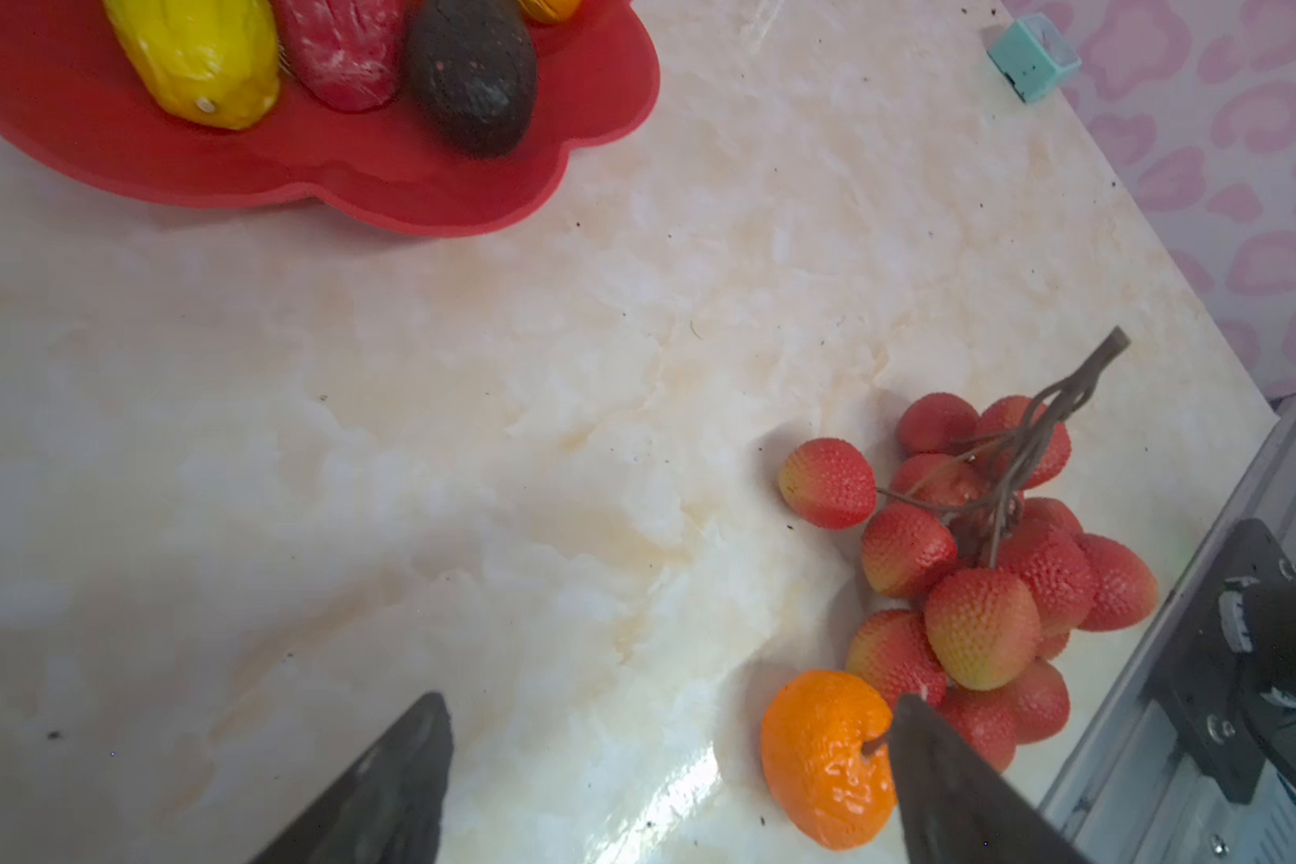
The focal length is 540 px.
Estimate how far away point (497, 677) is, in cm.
17.9
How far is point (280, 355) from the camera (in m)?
0.18
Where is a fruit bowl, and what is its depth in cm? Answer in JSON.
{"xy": [40, 69], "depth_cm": 15.1}
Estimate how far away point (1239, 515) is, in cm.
39.8
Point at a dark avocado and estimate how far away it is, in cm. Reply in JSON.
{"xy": [470, 56], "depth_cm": 19.3}
